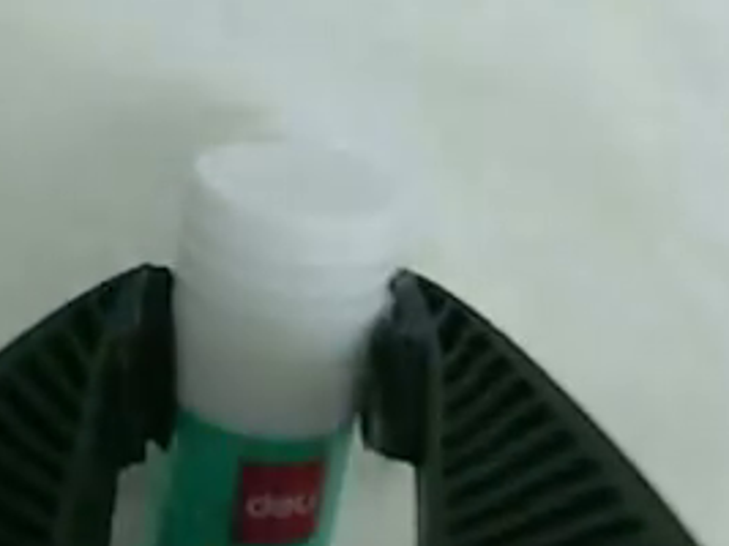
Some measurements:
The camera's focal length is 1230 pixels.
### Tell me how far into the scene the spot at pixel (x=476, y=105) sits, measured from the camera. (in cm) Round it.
14

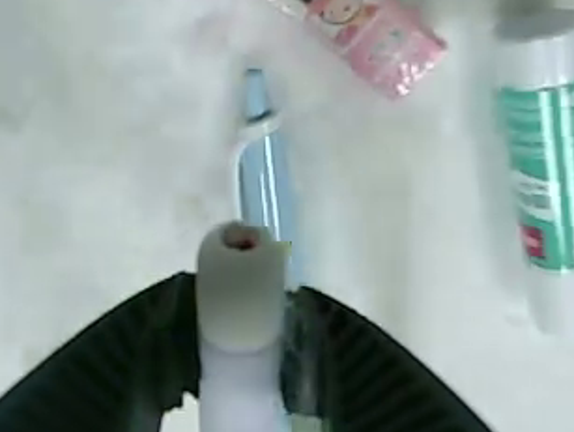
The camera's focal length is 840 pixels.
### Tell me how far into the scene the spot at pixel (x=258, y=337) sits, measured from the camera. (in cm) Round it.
13

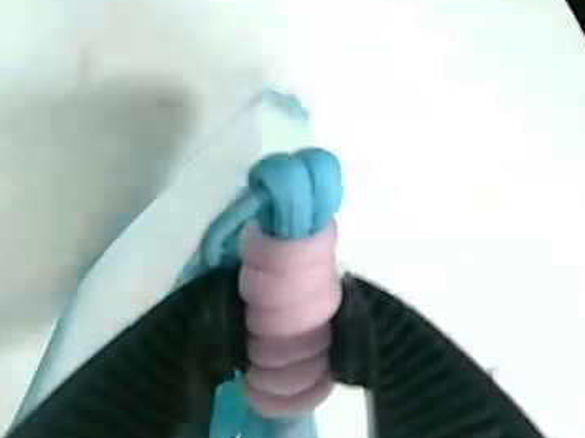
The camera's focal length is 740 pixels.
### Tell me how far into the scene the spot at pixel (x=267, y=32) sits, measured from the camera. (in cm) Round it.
39

